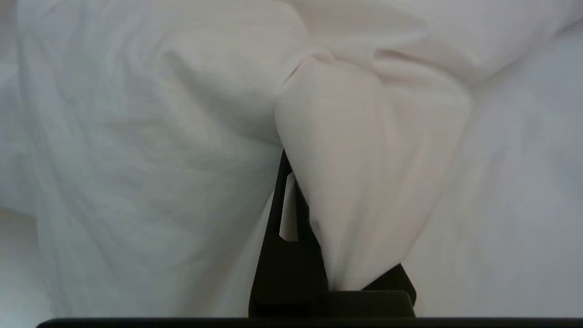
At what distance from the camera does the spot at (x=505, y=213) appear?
Roughly 24.3 cm from the viewpoint.
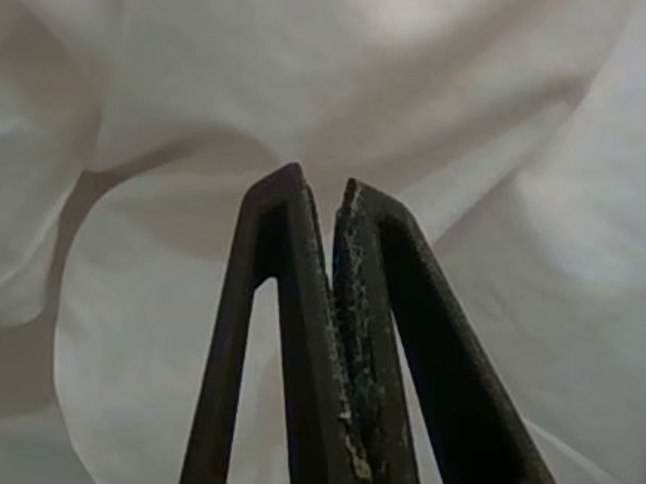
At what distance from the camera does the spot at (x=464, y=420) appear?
Roughly 9.5 cm from the viewpoint.
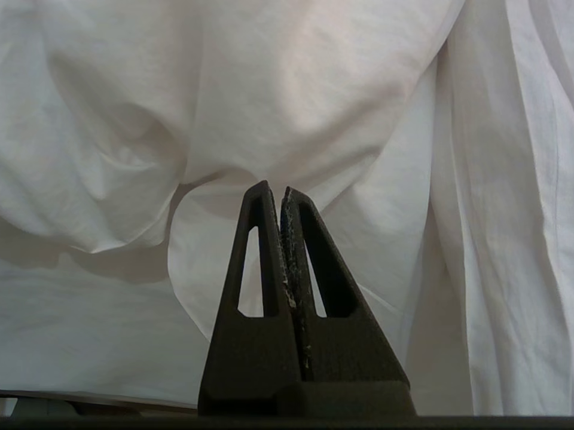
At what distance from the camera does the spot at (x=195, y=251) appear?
Roughly 18.9 cm from the viewpoint.
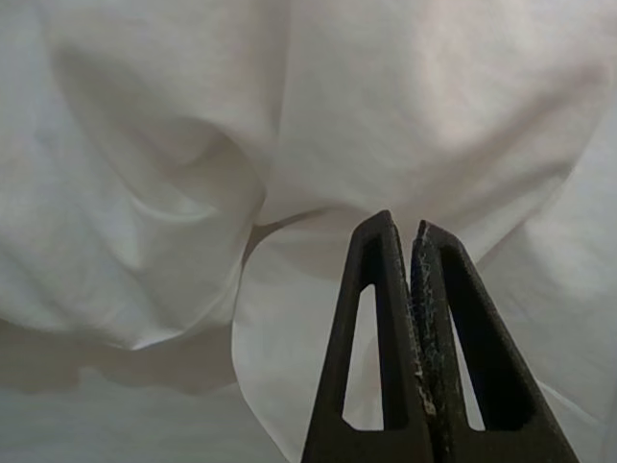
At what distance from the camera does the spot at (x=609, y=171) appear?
Roughly 18.1 cm from the viewpoint.
